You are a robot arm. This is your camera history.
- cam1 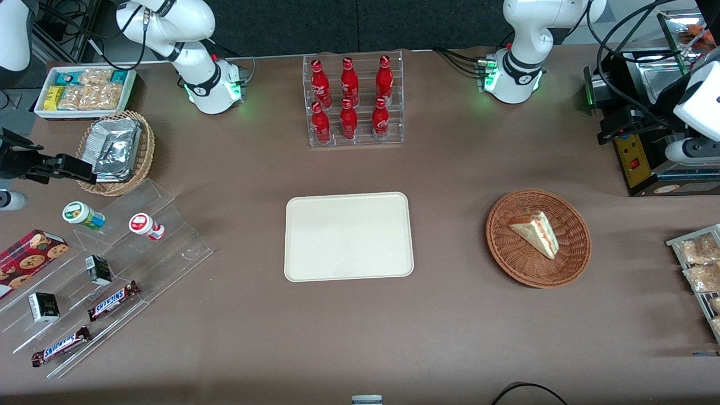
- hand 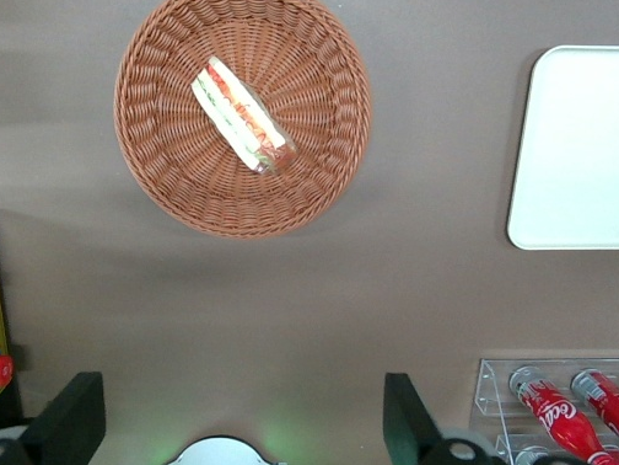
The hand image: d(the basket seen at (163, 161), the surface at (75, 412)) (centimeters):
49.2
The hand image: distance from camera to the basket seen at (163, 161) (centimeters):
58.2
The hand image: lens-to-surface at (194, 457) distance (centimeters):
70.7
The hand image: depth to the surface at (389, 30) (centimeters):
57.8
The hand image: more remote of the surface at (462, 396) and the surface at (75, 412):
surface at (462, 396)
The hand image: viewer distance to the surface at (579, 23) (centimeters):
59.6
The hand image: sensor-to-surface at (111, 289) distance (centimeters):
65.0
